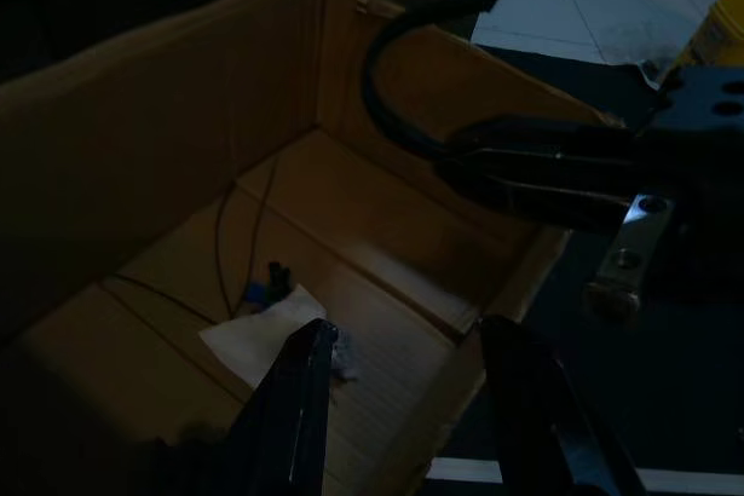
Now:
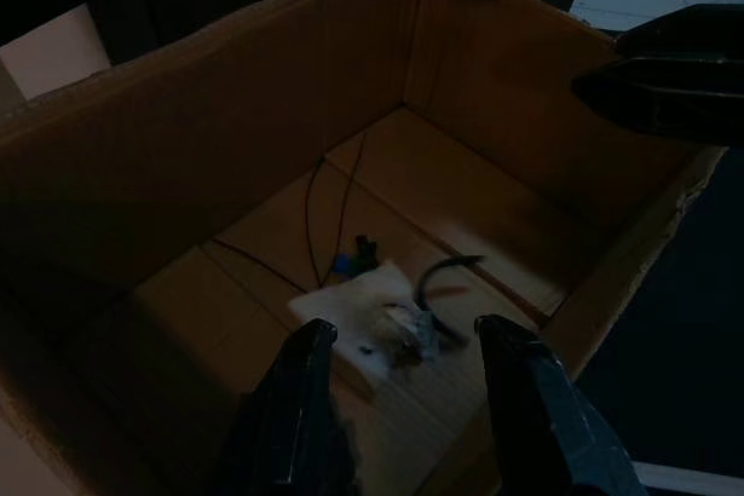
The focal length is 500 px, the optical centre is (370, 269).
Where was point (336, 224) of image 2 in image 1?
[248, 251]
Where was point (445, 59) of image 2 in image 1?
[353, 83]
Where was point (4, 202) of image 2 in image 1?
out of view
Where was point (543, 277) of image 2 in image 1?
[458, 295]
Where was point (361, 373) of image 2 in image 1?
hidden
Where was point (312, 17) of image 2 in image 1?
[206, 42]
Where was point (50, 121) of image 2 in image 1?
out of view
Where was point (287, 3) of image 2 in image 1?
[176, 28]
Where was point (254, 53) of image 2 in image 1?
[143, 80]
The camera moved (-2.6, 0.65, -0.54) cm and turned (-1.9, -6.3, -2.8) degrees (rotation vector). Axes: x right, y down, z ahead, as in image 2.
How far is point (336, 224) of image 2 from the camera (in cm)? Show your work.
Match in image 1: (248, 251)
Lens distortion: small
Corrected for the turn = (248, 251) rotated by (1.9, 6.3, 2.8) degrees = (306, 230)
Disparity in x = 306 − 336 = -30 px
Pixels from centre = 306 − 370 = -64 px
Depth = (focal length × move right − pixels from centre × move ahead) / disparity = (500 × (-2.6) − (-64) × (-0.54)) / (-30) = (-1300 − 34.56) / (-30) = -1334.56 / (-30) = 44.5 cm
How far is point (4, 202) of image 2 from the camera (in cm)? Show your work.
Match in image 1: out of view, so can't triangulate
Depth by eye ≈ 26.3 cm
